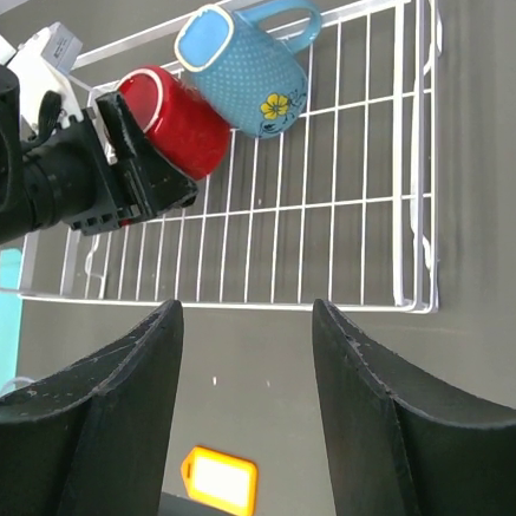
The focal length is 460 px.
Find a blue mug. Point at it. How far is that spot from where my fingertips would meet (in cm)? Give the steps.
Where the fingertips would meet: at (246, 308), depth: about 14.9 cm
Blue mug: at (247, 71), depth: about 35.6 cm
Forward = object depth - fingertip depth = 35.6 - 14.9 = 20.7 cm
Right of the fingertips: about -0.5 cm
Down from the fingertips: about -15.5 cm
Distance = sqrt(forward^2 + right^2 + down^2) = sqrt(20.7^2 + (-0.5)^2 + (-15.5)^2) = 25.9 cm
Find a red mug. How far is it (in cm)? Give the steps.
Pixel: (172, 115)
Edges: (131, 72), (218, 163)
Span in pixels = sqrt((218 - 131)^2 + (163 - 72)^2) = 126 px
True span: about 11.0 cm
Distance from the camera = focal length * true span / span in pixels = 460 * 11.0 / 126 = 40.2 cm
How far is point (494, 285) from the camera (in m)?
0.352
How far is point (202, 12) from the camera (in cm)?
35.2
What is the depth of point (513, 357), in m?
0.337
